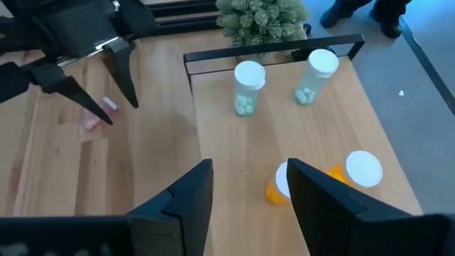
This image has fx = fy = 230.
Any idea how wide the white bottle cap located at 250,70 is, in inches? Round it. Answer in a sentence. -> Width-wise, the white bottle cap located at 250,70 comes in at 1 in.
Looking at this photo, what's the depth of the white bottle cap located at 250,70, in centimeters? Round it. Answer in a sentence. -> Measured from the camera, the white bottle cap located at 250,70 is 20 cm away.
